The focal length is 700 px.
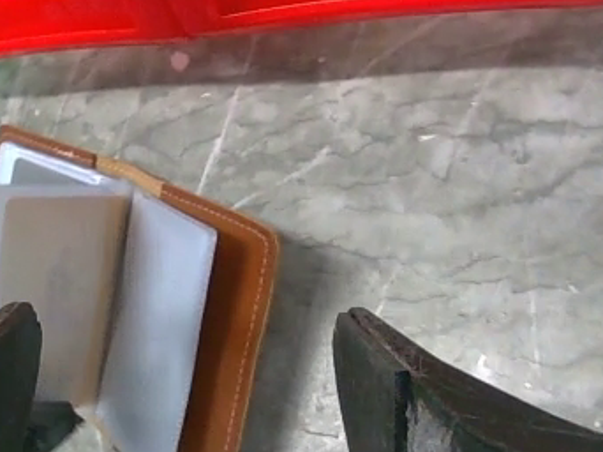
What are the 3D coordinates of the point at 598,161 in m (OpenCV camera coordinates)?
(0.075, -0.016, 0.188)

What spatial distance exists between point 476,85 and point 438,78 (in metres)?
0.011

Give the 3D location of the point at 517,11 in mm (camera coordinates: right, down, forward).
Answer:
(57, -57, 194)

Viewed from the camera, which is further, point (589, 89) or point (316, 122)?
point (316, 122)

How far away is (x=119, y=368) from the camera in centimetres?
24.4

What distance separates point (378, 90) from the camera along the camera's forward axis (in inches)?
8.37

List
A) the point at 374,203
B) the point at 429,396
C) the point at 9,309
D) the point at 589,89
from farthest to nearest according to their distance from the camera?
the point at 374,203
the point at 589,89
the point at 9,309
the point at 429,396

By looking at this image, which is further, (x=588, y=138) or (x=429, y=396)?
(x=588, y=138)

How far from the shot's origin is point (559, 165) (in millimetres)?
192

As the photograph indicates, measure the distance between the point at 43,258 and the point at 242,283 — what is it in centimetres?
6.8

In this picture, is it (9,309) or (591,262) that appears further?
(591,262)

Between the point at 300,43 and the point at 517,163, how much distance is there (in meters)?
0.076

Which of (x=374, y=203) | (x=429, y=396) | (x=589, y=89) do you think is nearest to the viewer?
(x=429, y=396)

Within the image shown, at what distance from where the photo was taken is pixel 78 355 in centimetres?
24.3

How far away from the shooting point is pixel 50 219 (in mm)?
220

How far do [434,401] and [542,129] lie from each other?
0.395ft

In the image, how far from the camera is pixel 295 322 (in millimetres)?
229

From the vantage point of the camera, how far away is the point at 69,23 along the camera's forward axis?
0.218m

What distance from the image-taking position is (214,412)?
217 millimetres

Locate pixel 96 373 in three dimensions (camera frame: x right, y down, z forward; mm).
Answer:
(-77, 55, 253)

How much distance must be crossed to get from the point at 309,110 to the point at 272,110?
0.013 meters

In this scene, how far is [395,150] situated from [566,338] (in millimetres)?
69

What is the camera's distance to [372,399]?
0.373 feet
